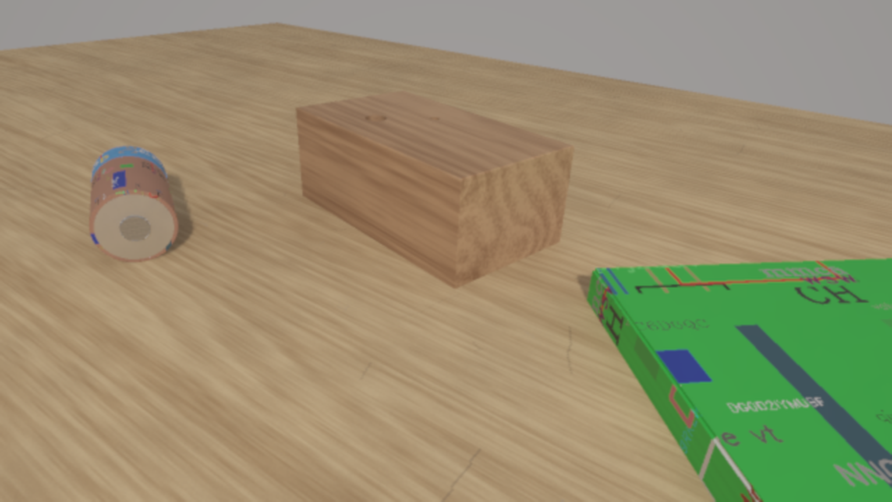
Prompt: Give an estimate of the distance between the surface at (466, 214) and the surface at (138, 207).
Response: 0.14 meters

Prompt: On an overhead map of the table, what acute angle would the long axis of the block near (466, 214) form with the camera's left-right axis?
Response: 48°

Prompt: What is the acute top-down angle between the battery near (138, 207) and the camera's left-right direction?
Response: 63°

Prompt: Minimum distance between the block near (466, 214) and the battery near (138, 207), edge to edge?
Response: 0.07 meters

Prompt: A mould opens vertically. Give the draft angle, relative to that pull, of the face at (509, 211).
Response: 0°

